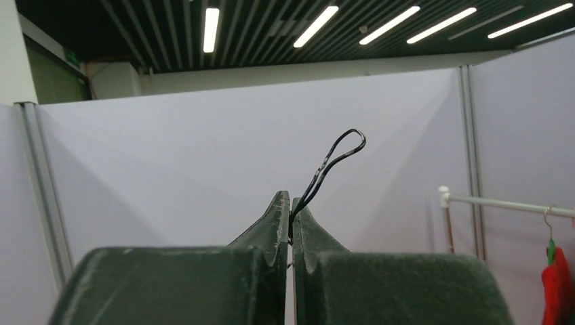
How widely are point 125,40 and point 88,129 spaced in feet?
9.470

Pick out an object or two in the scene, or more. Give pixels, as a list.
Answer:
- thin black cable (340, 152)

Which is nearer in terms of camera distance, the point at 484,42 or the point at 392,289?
the point at 392,289

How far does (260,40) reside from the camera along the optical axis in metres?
3.463

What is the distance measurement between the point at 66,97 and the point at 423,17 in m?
4.019

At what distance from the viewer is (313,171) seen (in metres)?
0.827

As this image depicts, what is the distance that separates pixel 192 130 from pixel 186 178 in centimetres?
12.0

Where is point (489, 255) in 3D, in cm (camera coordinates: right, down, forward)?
(68.6, 31.4, 100.6)

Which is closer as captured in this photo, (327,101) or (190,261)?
(190,261)

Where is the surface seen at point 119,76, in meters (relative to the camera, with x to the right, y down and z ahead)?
(-1.972, -1.015, 3.292)

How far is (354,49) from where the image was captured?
420.0 centimetres

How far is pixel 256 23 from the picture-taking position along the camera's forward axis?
9.903ft

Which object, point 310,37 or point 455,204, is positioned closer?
point 455,204

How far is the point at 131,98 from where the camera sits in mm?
670

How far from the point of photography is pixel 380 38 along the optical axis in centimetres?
399.4

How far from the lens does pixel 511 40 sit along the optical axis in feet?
15.132

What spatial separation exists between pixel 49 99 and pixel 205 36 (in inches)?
60.50

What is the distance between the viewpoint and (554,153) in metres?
0.774
